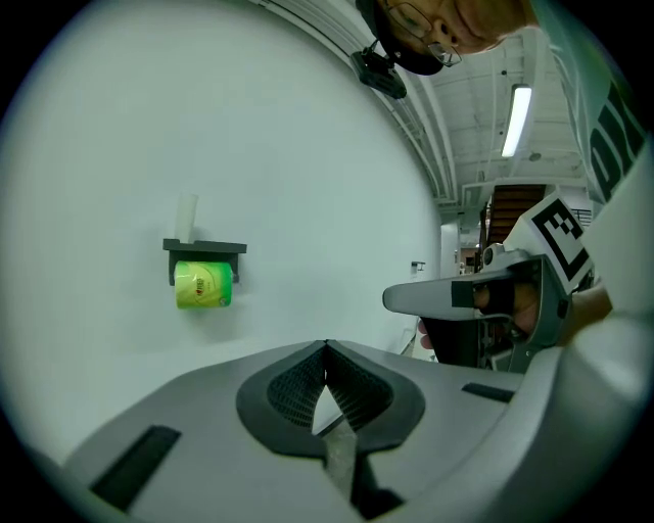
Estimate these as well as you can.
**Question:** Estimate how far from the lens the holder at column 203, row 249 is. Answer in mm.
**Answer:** 249 mm

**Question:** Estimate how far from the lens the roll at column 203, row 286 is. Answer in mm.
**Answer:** 229 mm

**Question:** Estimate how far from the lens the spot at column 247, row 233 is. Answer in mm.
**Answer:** 392 mm

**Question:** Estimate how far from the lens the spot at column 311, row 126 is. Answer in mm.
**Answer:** 509 mm

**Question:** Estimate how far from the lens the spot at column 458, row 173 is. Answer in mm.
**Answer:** 1915 mm

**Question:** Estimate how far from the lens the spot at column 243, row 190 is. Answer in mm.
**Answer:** 372 mm

